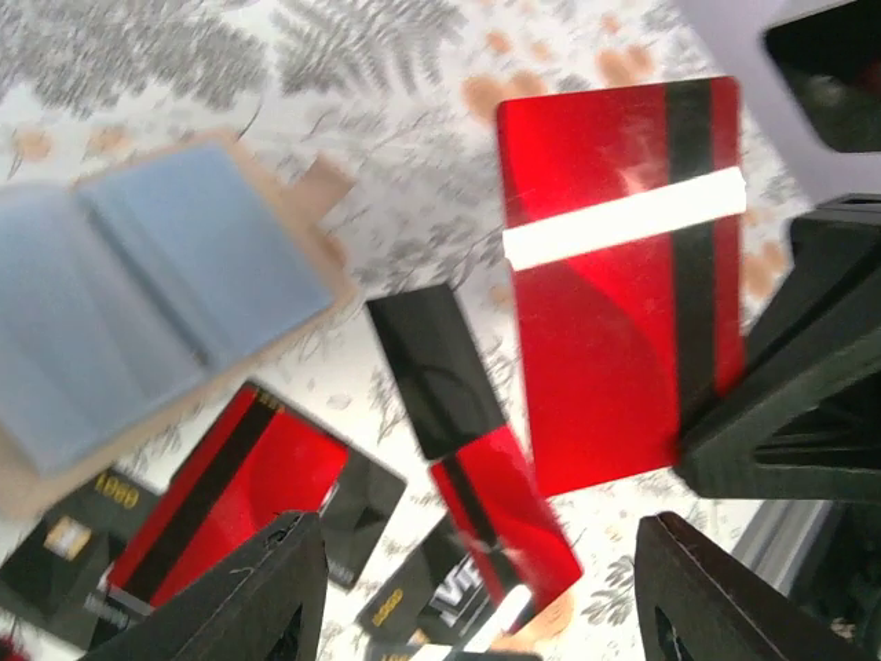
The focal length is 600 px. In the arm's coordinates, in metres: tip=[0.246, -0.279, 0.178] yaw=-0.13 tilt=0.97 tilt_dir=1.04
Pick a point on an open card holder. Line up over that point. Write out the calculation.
Open card holder: pixel (91, 302)
Going straight down, the gripper lands at: (266, 577)
Error right in the image ≈ -0.081 m
Error up in the image ≈ 0.096 m
Image right, in the arm's axes = (cos(yaw), sin(yaw)) = (cos(-0.13), sin(-0.13)) = (0.992, -0.130)
Image up, in the arm's axes = (-sin(yaw), cos(yaw)) = (0.130, 0.992)
Move = error right × image right + error up × image up = -0.081 × (0.992, -0.130) + 0.096 × (0.130, 0.992) = (-0.068, 0.106) m
New position = tip + move = (0.246, -0.279) + (-0.068, 0.106) = (0.178, -0.173) m
Length of the move = √((-0.068)² + 0.106²) = 0.126 m
Lined up already (within 0.02 m)? 0.126 ≥ 0.02, so no
